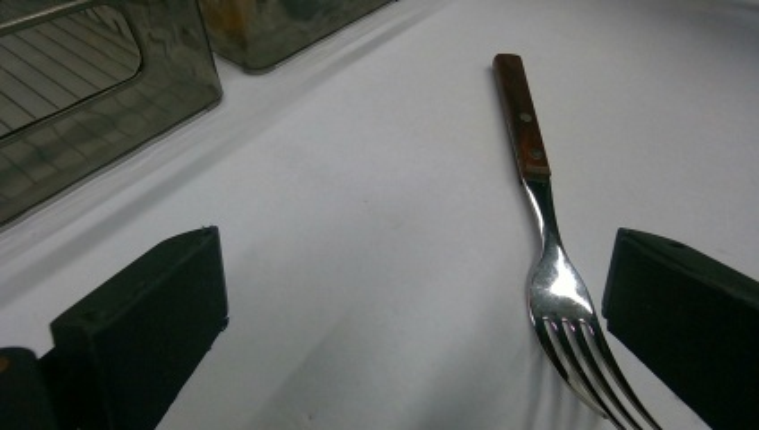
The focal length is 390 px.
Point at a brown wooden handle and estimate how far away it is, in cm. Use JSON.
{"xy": [520, 117], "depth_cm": 19.3}
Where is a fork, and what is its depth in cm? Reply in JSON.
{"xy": [559, 305], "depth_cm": 13.7}
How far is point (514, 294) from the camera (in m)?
0.144
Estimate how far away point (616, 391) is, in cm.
12.2
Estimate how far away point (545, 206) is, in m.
0.164
